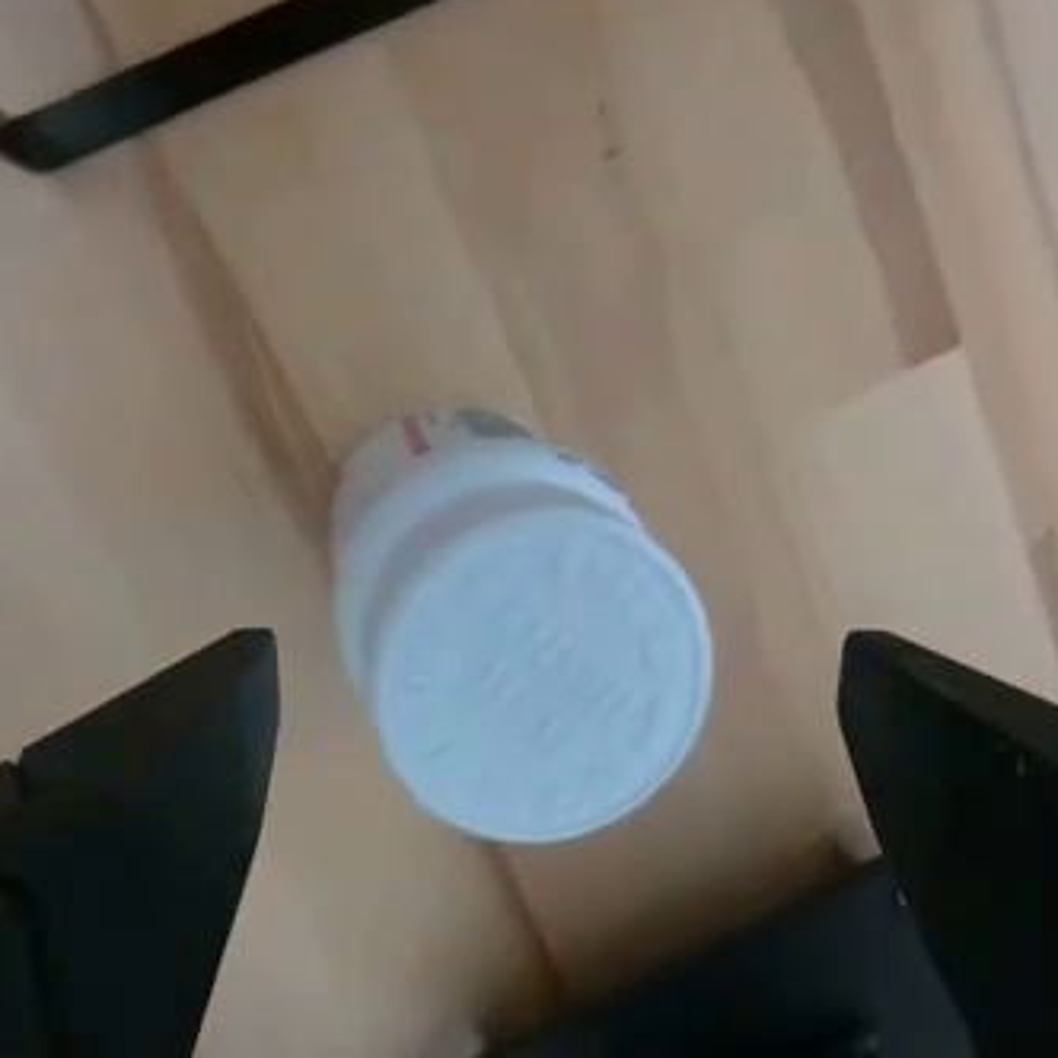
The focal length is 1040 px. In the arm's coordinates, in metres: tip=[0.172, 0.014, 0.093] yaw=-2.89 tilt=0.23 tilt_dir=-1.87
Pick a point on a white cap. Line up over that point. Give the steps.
White cap: pixel (540, 654)
Spot straight below the gripper: (568, 660)
Error right in the image ~ -0.003 m
Error up in the image ~ 0.001 m
Image right, in the arm's axes = (cos(yaw), sin(yaw)) = (cos(-2.89), sin(-2.89)) = (-0.969, -0.249)
Image up, in the arm's axes = (-sin(yaw), cos(yaw)) = (0.249, -0.969)
Move = error right * image right + error up * image up = -0.003 * (-0.969, -0.249) + 0.001 * (0.249, -0.969) = (0.003, 0.000) m
New position = tip + move = (0.172, 0.014) + (0.003, 0.000) = (0.175, 0.014) m
Length of the move = sqrt(0.003**2 + 0.000**2) = 0.003 m
Lined up to begin with (within 0.02 m)? 0.003 < 0.02, so yes
